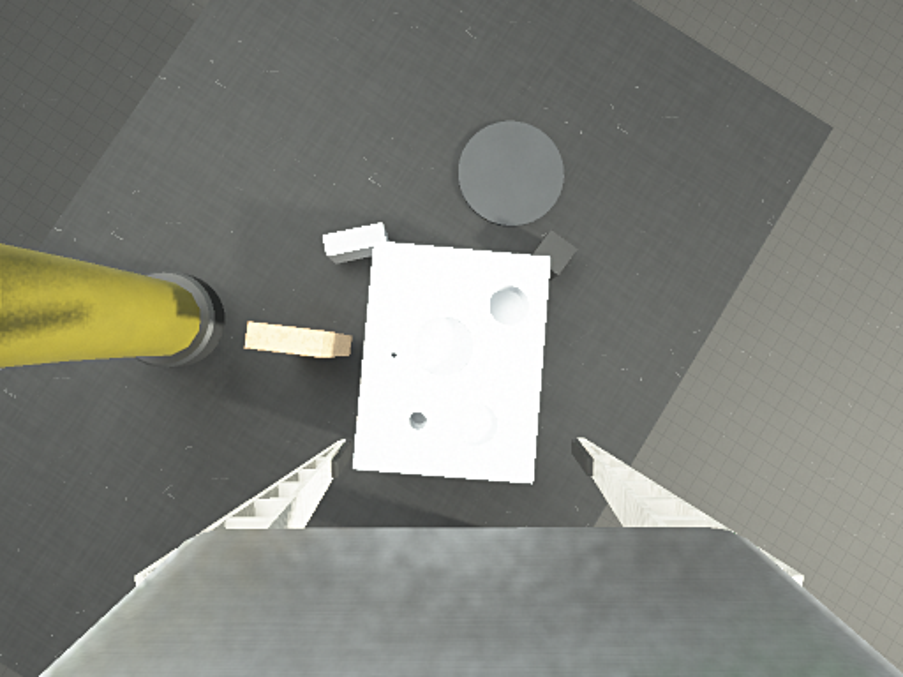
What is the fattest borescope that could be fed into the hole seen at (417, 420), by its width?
14 millimeters
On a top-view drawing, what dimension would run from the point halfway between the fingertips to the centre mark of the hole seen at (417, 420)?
31 millimeters
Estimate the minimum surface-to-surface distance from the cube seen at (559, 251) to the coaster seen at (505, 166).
19 millimeters
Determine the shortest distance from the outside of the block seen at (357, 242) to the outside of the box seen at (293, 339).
68 millimeters
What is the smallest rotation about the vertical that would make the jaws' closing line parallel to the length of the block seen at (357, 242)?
12°
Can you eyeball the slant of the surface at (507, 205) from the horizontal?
0°
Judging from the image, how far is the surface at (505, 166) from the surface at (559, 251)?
105 millimeters
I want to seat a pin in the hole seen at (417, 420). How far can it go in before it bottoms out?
26 millimeters
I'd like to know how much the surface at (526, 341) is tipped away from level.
0°
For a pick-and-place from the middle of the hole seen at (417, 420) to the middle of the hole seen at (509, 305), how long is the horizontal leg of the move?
115 millimeters
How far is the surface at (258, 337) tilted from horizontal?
0°
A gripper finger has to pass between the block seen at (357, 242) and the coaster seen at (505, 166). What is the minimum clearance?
84 millimeters
